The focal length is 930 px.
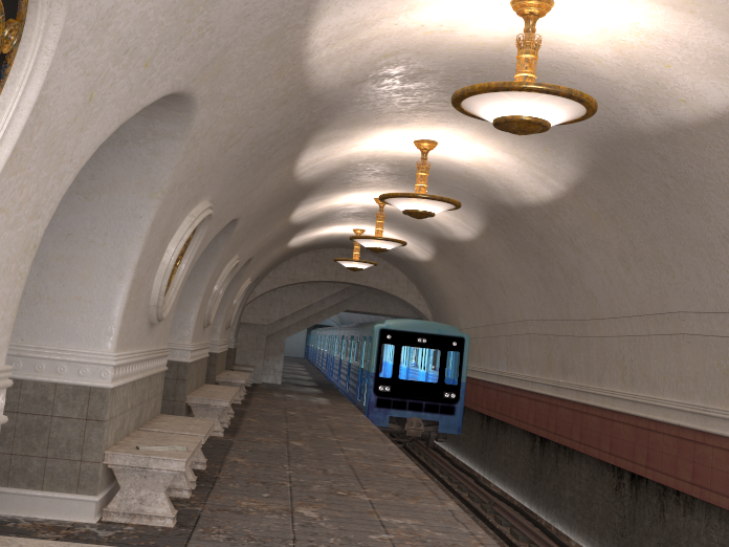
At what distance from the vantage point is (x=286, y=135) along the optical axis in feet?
29.4

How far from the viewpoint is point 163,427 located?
8.80 m

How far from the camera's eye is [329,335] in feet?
128

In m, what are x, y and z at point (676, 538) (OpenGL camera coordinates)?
(3.36, -2.85, -10.23)

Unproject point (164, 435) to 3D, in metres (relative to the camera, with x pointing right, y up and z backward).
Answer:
(-1.76, -1.42, -8.16)

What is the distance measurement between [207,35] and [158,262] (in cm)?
333

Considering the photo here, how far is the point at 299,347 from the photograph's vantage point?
207 ft

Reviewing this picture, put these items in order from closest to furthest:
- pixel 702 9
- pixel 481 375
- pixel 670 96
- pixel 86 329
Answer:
pixel 702 9 < pixel 86 329 < pixel 670 96 < pixel 481 375

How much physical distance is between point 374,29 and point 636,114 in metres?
2.70

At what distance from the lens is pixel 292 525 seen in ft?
24.3

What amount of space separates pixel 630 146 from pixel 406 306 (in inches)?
770

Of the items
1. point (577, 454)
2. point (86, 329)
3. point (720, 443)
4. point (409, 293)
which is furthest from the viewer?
point (409, 293)

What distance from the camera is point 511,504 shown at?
15980 mm

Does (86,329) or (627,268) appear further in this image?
(627,268)

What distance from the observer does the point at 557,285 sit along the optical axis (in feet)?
45.3

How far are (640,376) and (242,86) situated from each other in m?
7.03

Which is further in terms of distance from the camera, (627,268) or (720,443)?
(627,268)

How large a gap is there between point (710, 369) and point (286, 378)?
2292cm

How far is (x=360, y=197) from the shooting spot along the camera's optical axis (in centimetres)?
1604

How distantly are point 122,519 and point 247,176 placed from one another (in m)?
3.90

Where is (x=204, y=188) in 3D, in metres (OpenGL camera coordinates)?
(-1.38, 0.74, -7.97)

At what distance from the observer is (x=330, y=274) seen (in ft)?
84.0

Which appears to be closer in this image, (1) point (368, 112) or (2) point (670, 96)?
(2) point (670, 96)
